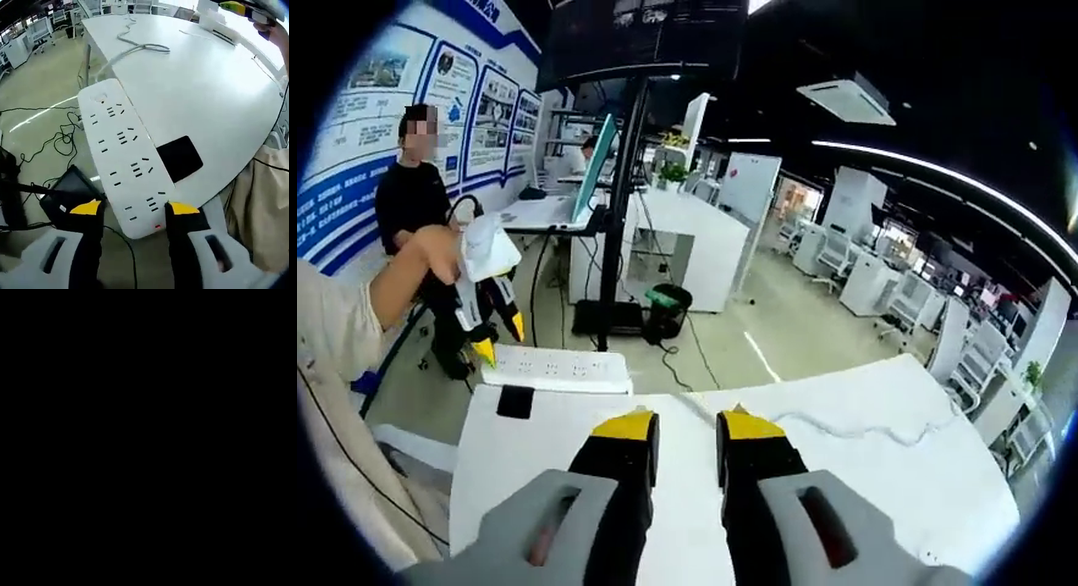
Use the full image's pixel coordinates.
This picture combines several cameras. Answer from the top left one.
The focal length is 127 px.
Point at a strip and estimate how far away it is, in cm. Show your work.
Position in the image: (122, 155)
Endpoints: (97, 170), (154, 145)
Span in pixels = √((154 − 97)² + (170 − 145)²) = 62 px
True span ≈ 7.2 cm
Distance = focal length × true span / span in pixels = 127 × 7.2 / 62 = 14.7 cm
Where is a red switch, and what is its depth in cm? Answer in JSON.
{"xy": [158, 227], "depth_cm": 11.2}
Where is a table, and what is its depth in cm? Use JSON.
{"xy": [215, 96], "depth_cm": 21.1}
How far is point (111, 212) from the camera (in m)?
0.79
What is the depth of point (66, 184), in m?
0.76
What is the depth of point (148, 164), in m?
0.14
